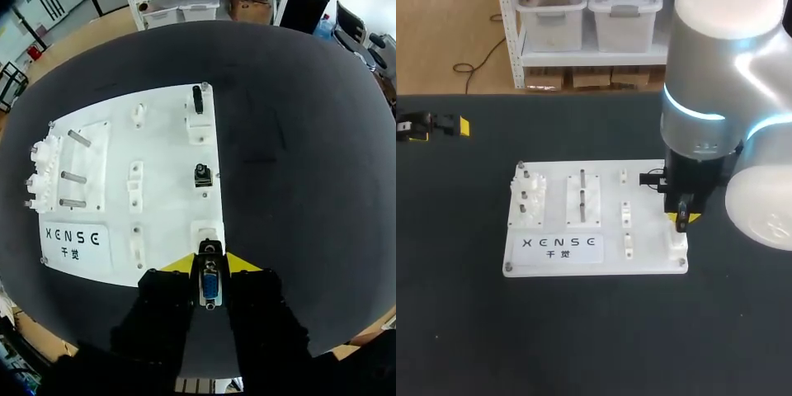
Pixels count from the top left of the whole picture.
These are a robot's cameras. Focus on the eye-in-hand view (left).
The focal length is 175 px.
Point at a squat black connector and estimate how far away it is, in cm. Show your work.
Position in the image: (201, 175)
Opposite edges: (203, 164), (203, 186)
Size in the image = 186 - 164 = 22 px
Physical size: about 2.1 cm
Depth = focal length * physical size / size in the image = 175 * 2.1 / 22 = 16.7 cm
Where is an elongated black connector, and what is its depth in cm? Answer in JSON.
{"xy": [196, 100], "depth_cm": 15.2}
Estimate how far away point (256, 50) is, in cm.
22.4
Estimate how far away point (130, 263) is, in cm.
17.1
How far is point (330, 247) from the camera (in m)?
0.19
